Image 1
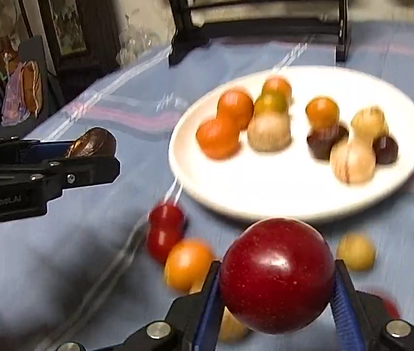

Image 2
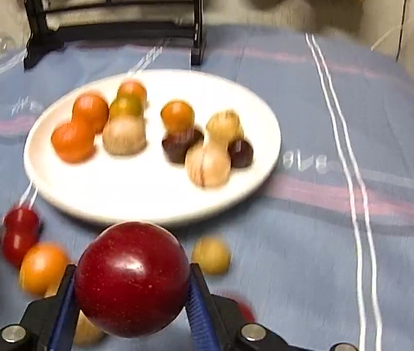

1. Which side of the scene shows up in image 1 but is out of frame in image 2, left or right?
left
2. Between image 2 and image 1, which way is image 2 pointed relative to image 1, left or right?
right
